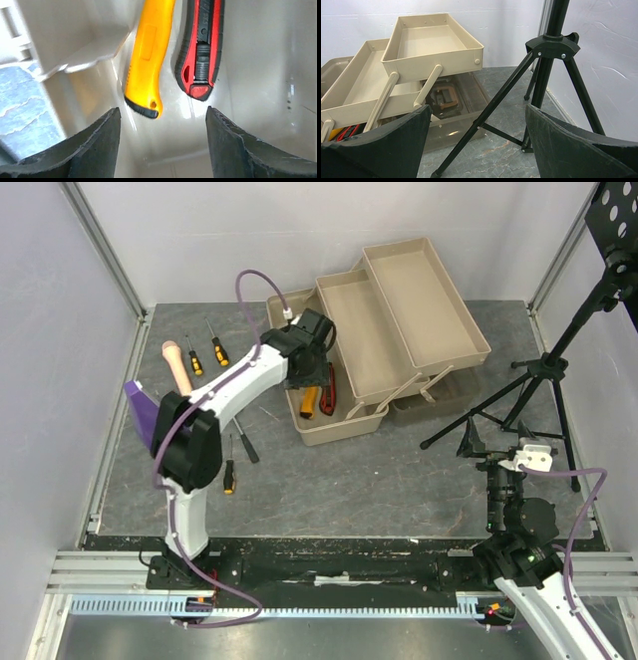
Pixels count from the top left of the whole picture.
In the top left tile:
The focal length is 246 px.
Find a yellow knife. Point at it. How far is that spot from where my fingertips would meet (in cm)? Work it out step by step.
Where the fingertips would meet: at (163, 114), depth ≈ 14.9 cm
Yellow knife: at (149, 49), depth ≈ 21.1 cm
Forward = object depth − fingertip depth = 21.1 − 14.9 = 6.2 cm
Right of the fingertips ≈ -1.3 cm
Down from the fingertips ≈ -4.8 cm
Straight-line distance = √(forward² + right² + down²) = √(6.2² + (-1.3)² + (-4.8)²) = 7.9 cm
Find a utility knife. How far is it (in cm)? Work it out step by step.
Pixel: (203, 20)
Edge pixels: (185, 20), (222, 25)
Apparent span = √((222 − 185)² + (25 − 20)²) = 37 px
Real span ≈ 3.3 cm
Depth = focal length × real span / apparent span = 246 × 3.3 / 37 = 21.9 cm
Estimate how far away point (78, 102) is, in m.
0.152
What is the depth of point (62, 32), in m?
0.151
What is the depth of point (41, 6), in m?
0.131
